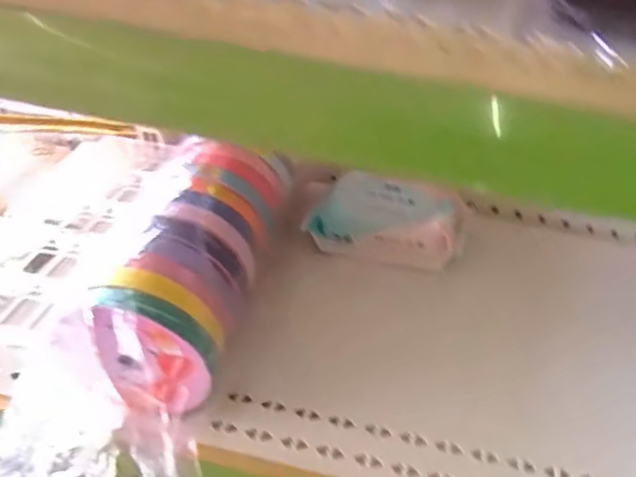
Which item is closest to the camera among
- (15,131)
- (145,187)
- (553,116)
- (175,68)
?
(553,116)

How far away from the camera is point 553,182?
18.9cm

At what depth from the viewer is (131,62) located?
233 millimetres

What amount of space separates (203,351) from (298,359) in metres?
0.167

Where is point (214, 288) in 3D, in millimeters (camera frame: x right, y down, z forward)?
(-67, 35, 435)

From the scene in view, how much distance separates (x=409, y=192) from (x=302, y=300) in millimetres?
137

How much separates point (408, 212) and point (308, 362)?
0.527 ft

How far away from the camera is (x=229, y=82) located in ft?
0.762

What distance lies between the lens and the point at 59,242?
0.600m

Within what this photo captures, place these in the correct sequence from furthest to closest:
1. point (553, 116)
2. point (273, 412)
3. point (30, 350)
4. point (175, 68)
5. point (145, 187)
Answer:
point (145, 187) → point (30, 350) → point (273, 412) → point (175, 68) → point (553, 116)

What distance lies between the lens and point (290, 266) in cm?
53.6

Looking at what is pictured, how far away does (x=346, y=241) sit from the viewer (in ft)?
1.817

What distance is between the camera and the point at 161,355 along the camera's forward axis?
1.307 ft

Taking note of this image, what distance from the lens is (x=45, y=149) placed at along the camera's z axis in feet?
2.511

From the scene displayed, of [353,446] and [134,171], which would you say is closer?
[353,446]

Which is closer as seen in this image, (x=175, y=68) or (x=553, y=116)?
(x=553, y=116)

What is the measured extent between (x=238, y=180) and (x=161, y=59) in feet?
0.879

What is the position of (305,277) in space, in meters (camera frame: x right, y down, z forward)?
(-0.008, 0.033, 0.534)

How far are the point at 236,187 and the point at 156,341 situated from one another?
0.151 meters

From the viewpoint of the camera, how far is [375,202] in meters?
0.560

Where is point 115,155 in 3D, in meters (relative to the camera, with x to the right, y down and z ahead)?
(-0.208, -0.086, 0.705)

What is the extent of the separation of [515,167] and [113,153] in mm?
589
